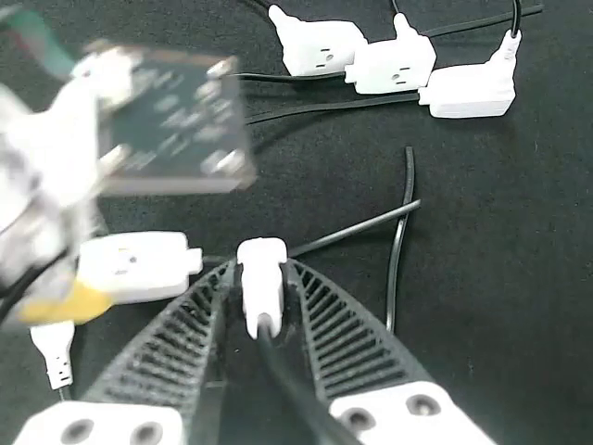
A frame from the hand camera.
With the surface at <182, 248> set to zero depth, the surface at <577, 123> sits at 6.4 cm.
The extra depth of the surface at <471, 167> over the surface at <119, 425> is 19.4 cm.
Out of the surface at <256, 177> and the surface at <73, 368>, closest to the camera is the surface at <73, 368>.
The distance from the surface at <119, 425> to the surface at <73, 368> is 17.4 cm.
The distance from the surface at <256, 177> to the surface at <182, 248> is 7.1 cm.
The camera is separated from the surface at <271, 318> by 12.0 cm.
